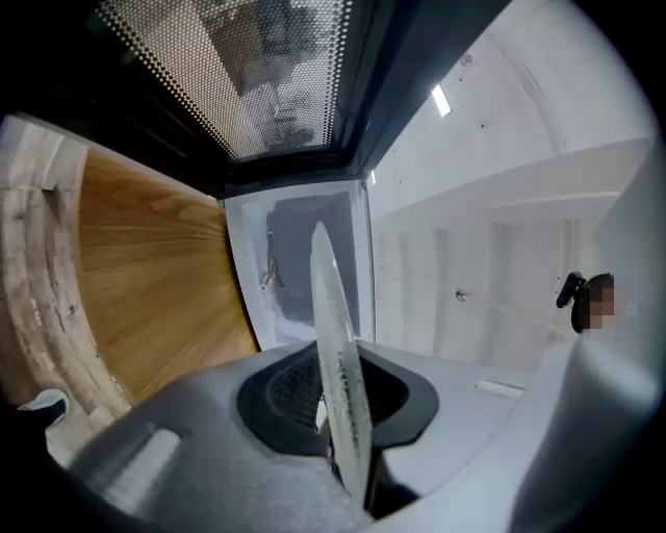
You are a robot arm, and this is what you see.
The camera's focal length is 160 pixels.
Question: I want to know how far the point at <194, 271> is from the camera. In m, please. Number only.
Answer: 0.160

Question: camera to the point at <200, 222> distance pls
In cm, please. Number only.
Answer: 17.6

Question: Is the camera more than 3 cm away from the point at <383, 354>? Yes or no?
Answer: yes

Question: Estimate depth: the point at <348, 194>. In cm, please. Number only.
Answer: 23.3

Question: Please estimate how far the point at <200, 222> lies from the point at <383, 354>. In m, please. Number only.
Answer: 0.258

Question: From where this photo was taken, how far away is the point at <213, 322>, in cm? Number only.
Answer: 18.2

